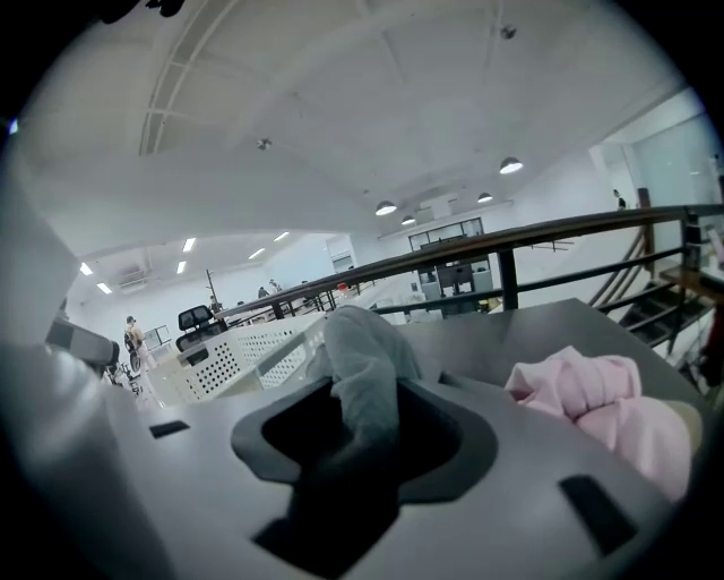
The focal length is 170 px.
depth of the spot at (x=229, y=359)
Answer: ~37.5 cm
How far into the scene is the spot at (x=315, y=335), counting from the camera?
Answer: ~24.6 cm
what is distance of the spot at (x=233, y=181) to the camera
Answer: ~203.6 cm
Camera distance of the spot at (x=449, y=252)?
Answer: ~61.3 cm
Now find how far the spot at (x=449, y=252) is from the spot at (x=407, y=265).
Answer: ~17.8 cm
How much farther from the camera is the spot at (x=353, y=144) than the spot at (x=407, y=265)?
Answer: ~207.5 cm
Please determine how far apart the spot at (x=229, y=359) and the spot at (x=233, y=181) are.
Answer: ~308.3 cm
